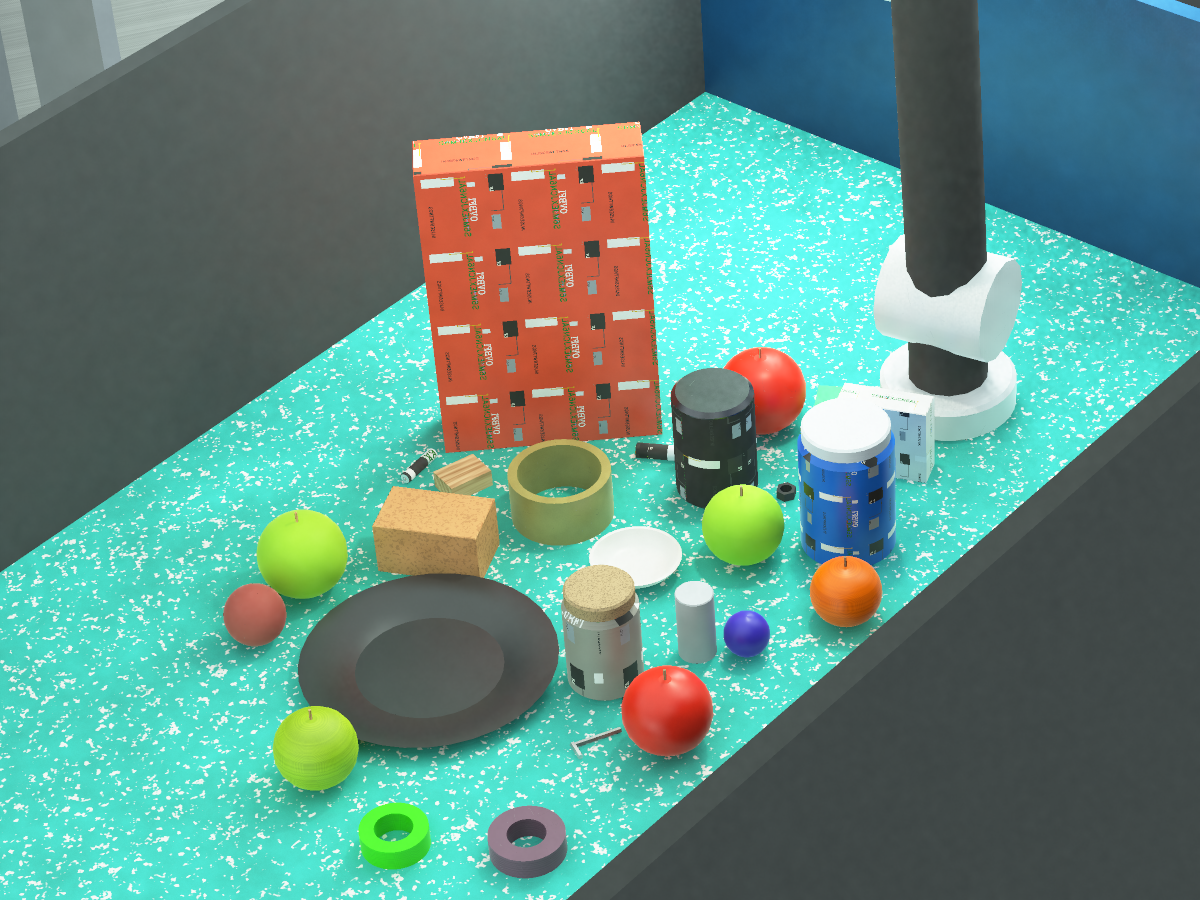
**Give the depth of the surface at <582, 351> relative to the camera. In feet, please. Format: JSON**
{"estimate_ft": 9.8}

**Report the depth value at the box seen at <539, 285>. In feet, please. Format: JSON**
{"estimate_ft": 9.6}

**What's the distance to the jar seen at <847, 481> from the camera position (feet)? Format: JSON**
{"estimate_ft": 9.2}

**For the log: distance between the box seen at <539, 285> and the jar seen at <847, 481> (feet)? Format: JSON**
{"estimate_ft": 1.1}

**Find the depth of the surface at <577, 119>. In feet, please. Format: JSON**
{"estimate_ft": 11.0}

